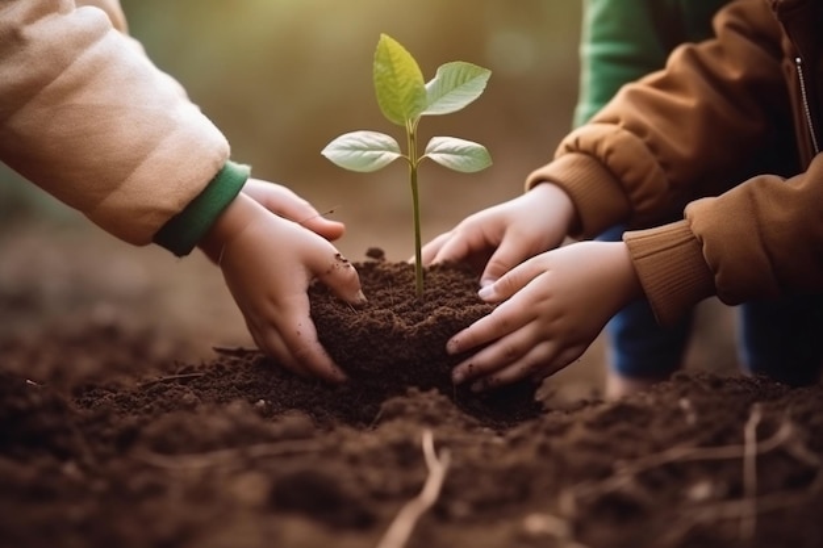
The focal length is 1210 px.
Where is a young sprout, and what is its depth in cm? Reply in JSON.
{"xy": [408, 116], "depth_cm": 66.0}
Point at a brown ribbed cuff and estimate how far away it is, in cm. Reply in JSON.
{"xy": [585, 192], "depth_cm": 80.5}
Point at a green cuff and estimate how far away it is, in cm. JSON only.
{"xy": [203, 210], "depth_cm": 67.5}
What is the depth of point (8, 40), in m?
0.64
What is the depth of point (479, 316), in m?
0.67
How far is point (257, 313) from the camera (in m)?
0.69
